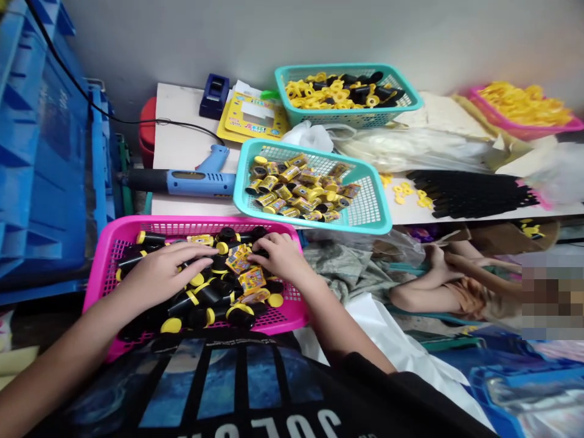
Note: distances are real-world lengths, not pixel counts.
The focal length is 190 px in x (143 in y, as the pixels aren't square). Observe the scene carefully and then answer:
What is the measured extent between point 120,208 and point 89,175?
0.223 m

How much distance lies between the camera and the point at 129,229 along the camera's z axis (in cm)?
27.2

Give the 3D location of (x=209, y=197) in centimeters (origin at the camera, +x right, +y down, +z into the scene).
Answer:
(-17.6, -6.2, 37.7)

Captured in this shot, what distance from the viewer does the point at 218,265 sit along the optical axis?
0.345 meters

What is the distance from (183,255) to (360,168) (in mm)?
515

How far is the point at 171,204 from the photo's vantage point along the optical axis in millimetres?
364

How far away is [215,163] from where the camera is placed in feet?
1.364

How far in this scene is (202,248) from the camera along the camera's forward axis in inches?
9.16

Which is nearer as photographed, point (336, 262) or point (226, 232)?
point (226, 232)

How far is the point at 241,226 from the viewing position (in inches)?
15.25

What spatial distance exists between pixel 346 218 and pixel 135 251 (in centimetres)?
50.1

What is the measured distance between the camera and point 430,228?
3.026ft

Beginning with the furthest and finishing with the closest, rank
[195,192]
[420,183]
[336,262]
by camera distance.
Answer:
[420,183] → [336,262] → [195,192]

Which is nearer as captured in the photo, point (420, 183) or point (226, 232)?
point (226, 232)

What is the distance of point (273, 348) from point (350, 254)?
54.3 centimetres

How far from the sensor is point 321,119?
541mm

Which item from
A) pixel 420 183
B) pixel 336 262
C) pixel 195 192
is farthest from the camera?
pixel 420 183

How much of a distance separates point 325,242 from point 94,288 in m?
0.666

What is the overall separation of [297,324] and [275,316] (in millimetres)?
43

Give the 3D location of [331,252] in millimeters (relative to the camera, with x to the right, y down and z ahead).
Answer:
(128, 157, 724)

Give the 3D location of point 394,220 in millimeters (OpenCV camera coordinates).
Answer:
(284, 5, 652)

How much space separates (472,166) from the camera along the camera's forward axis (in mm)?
834
